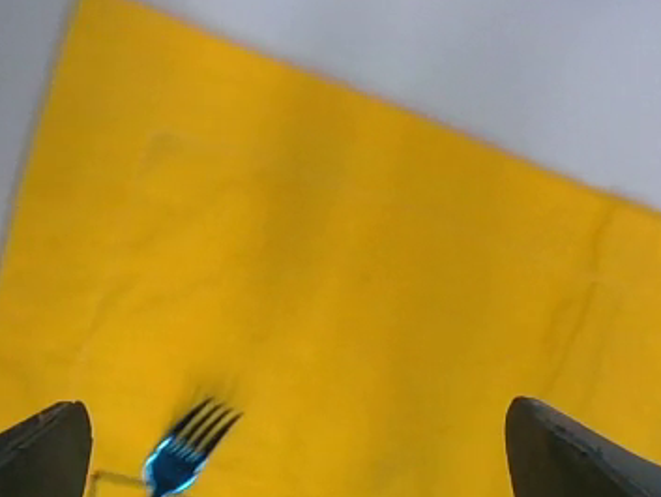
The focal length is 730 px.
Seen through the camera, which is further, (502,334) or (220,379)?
(502,334)

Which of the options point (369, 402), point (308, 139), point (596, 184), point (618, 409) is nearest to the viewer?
point (308, 139)

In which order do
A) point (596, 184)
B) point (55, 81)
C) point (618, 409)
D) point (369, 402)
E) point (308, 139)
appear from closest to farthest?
point (55, 81), point (308, 139), point (369, 402), point (596, 184), point (618, 409)

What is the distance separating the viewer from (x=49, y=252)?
0.981 feet

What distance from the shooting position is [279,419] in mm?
342

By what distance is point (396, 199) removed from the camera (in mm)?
345

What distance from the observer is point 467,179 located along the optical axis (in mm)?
356

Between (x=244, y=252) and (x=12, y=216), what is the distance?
0.321 ft

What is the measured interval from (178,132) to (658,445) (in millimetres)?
317

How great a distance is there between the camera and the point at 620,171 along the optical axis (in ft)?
1.258

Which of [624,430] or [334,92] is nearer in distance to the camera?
[334,92]

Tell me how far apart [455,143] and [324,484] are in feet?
0.578

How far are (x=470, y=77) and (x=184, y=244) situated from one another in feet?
0.500

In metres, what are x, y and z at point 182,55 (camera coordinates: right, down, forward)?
(-0.061, -0.079, 0.306)

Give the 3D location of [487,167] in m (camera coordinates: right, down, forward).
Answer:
(0.074, -0.038, 0.358)

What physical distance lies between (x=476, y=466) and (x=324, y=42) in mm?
224

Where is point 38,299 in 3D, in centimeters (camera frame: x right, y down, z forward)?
(-12.3, 2.1, 30.0)

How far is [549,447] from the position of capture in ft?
0.402

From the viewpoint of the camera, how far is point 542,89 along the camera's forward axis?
363 mm

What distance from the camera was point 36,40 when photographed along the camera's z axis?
0.289m

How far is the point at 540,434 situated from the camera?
128mm

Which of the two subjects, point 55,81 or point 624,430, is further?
point 624,430

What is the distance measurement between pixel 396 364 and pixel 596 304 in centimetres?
11.5
